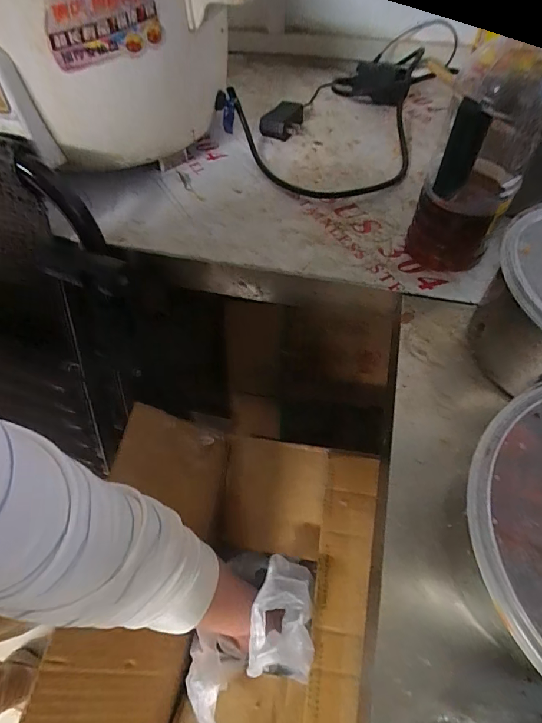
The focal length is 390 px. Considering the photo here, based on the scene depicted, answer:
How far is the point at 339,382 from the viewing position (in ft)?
2.506

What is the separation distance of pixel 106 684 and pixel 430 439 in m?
0.347

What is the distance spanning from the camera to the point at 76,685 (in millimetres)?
324

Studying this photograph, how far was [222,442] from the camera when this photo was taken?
49.7 cm

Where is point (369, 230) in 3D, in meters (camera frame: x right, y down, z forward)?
(0.112, -0.150, 0.450)

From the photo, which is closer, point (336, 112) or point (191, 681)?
point (191, 681)

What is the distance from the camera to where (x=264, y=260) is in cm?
43.0

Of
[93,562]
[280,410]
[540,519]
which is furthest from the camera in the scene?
[280,410]

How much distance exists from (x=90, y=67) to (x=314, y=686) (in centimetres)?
63.1

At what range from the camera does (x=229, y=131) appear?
53.0cm

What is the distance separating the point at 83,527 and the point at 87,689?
201 millimetres

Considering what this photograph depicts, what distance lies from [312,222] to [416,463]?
297mm

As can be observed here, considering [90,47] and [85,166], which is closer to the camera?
[90,47]

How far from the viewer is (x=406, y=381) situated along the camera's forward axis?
343 mm

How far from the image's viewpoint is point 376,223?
17.97 inches

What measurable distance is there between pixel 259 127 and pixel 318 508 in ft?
1.659

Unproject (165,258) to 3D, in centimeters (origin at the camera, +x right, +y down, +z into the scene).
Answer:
(-12.0, -11.7, 44.6)

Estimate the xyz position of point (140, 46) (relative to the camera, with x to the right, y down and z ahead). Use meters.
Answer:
(-0.128, -0.310, 0.386)

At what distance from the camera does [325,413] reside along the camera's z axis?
0.812 meters

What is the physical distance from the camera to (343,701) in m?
0.358

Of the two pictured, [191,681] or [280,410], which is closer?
[191,681]

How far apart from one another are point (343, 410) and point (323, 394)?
0.056 m

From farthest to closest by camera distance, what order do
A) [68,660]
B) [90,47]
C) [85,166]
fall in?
[85,166] > [90,47] > [68,660]
